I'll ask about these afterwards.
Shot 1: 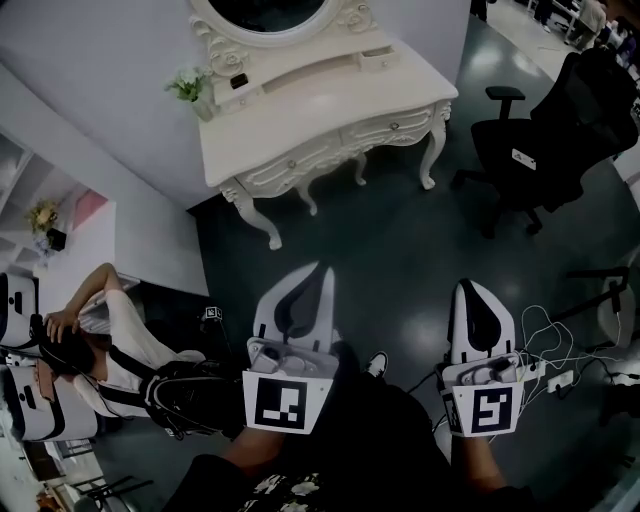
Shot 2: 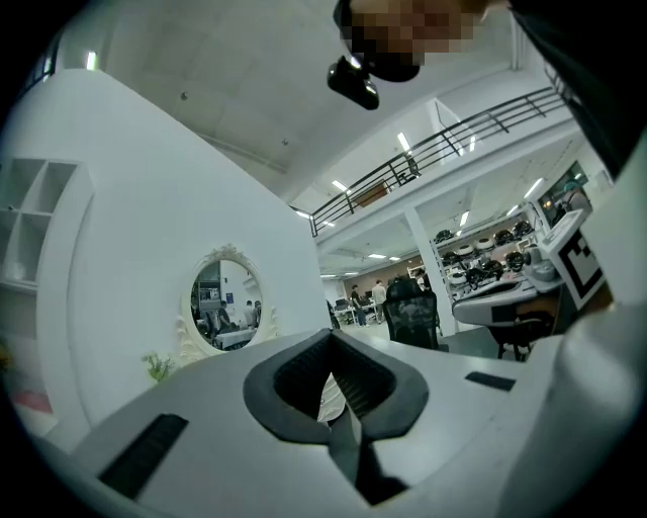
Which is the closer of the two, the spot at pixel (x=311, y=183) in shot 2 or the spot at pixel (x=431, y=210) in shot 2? the spot at pixel (x=431, y=210) in shot 2
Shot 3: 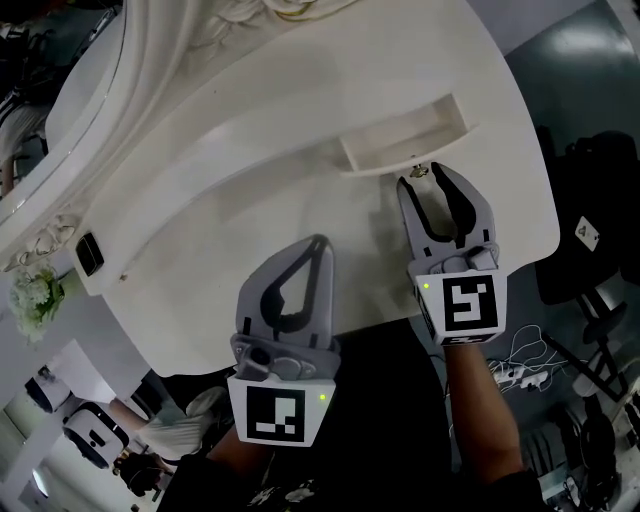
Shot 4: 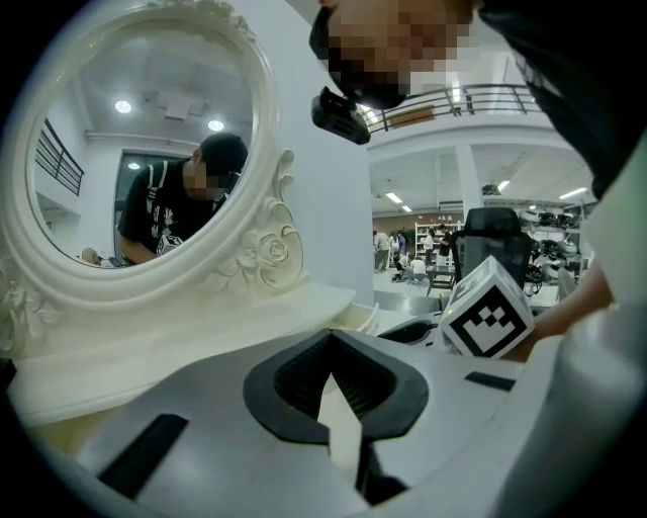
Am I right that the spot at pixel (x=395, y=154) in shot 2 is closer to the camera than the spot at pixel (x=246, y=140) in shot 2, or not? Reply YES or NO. NO
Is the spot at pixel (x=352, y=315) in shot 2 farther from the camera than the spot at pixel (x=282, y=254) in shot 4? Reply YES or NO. YES
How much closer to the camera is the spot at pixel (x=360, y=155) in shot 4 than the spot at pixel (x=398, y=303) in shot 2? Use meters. 0.62m
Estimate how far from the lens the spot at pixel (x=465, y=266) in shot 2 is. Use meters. 1.94m
